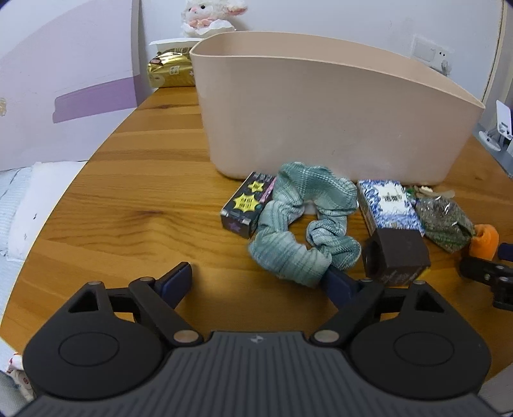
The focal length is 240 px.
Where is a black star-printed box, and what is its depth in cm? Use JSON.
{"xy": [243, 209], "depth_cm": 17.3}
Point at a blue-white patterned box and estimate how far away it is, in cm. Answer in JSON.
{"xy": [385, 206], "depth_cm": 17.8}
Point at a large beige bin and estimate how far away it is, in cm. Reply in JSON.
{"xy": [358, 110], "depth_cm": 15.1}
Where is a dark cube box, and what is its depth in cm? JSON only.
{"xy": [394, 255], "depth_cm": 13.5}
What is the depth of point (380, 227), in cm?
15.1
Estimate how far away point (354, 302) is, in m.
0.079
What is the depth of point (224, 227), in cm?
18.5
